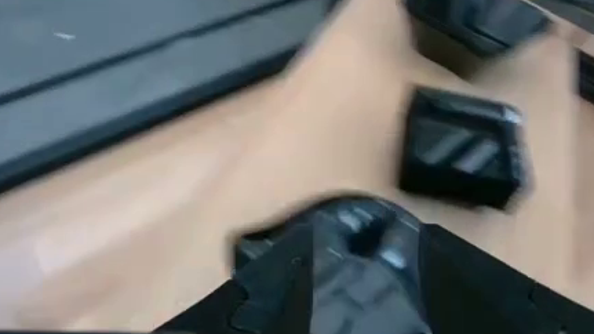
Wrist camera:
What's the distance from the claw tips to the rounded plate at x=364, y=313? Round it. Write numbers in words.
eight centimetres
